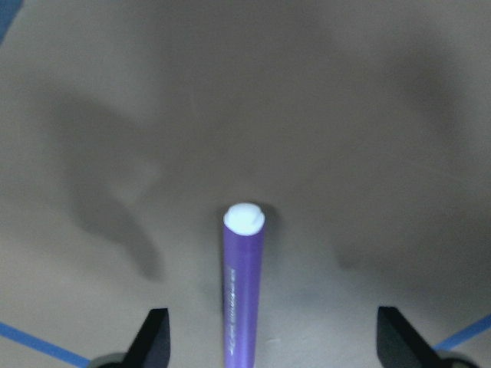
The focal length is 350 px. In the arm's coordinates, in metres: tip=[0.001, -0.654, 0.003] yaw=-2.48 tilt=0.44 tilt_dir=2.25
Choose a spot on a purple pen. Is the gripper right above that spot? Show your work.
Purple pen: pixel (244, 218)
Spot straight below the gripper: (273, 301)
Error right in the image ~ -0.012 m
Error up in the image ~ 0.054 m
Image right, in the arm's axes = (cos(yaw), sin(yaw)) = (cos(-2.48), sin(-2.48)) = (-0.789, -0.614)
Image up, in the arm's axes = (-sin(yaw), cos(yaw)) = (0.614, -0.789)
Move = error right * image right + error up * image up = -0.012 * (-0.789, -0.614) + 0.054 * (0.614, -0.789) = (0.043, -0.035) m
Target = tip + move = (0.001, -0.654) + (0.043, -0.035) = (0.044, -0.689) m
Distance to move = sqrt(0.043**2 + (-0.035)**2) = 0.055 m
Lined up (within 0.02 m)? 0.055 >= 0.02, so no
